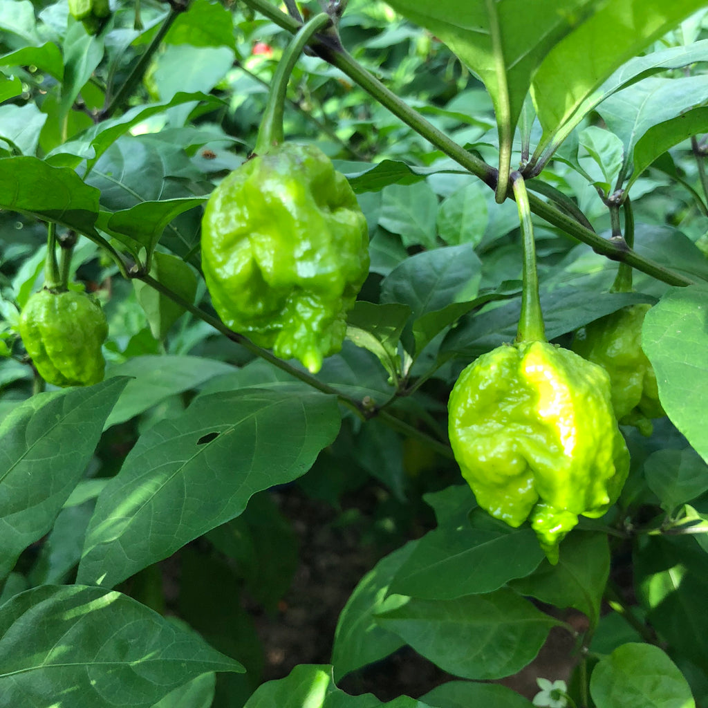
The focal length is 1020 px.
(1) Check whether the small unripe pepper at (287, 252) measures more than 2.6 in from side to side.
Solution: no
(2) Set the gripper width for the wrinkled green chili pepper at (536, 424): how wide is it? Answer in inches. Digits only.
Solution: 1.4
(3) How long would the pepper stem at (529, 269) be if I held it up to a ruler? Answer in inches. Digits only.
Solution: 1.5
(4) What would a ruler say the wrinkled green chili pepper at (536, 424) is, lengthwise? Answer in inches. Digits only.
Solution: 3.4
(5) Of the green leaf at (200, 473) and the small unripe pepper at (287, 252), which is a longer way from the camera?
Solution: green leaf
